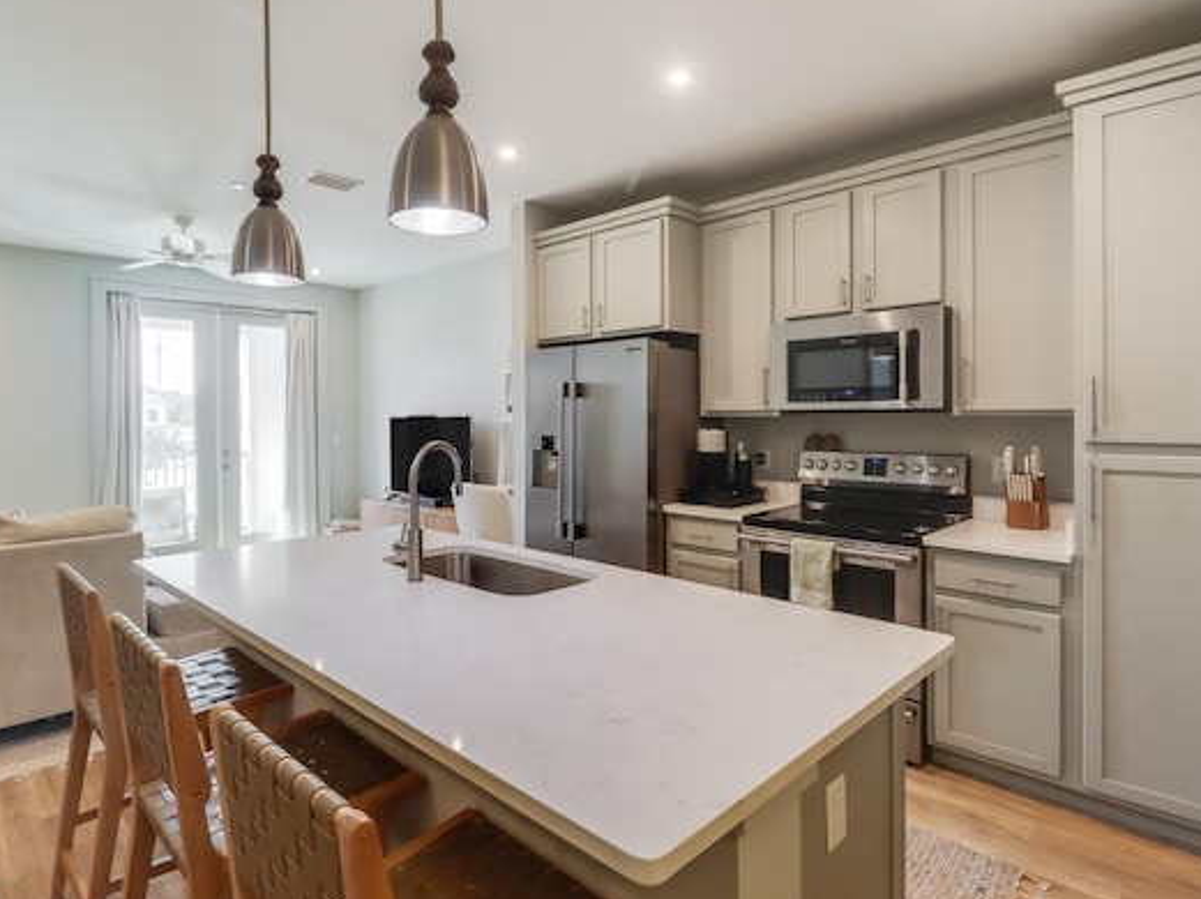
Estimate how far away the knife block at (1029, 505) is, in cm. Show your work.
Edge pixels: (1026, 475), (1026, 530)
Actual span ≈ 21.3 cm
Apparent span = 530 - 475 = 55 px
Focal length ≈ 690 px
Depth = focal length * actual span / apparent span = 690 * 21.3 / 55 = 267.2 cm
